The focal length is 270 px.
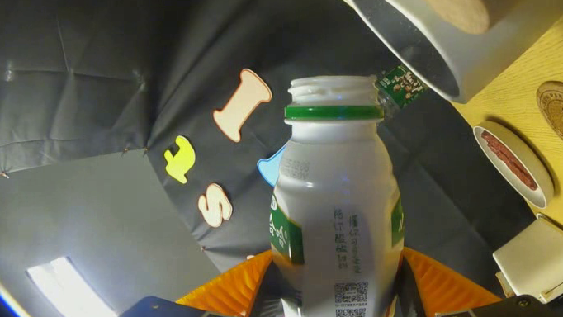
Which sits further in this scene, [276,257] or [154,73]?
[154,73]

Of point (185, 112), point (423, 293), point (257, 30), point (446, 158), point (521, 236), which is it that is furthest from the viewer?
point (185, 112)

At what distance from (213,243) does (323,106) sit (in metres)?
1.305

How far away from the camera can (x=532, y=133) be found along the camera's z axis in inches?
8.50

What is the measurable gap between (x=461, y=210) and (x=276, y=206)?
738 millimetres

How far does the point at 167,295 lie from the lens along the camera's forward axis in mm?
1475

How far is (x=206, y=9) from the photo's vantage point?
32.06 inches

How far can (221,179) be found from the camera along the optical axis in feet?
3.658

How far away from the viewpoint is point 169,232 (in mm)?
1511

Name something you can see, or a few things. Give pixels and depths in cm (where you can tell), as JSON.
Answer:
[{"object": "small lid", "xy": [513, 163]}, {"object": "cup", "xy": [468, 12]}, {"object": "uncapped bottle", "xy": [335, 224], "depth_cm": 9.2}]

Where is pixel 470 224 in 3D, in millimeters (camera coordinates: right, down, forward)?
(523, 230, 617)

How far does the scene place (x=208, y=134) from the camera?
1.108 meters

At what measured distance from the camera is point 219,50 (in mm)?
958

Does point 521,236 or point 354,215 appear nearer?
point 354,215

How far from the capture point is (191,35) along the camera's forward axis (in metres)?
0.902

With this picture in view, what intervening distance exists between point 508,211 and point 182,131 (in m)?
1.314

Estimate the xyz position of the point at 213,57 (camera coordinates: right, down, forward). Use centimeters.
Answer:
(-28.6, -44.2, 97.8)

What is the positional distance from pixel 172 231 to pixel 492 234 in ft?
5.229
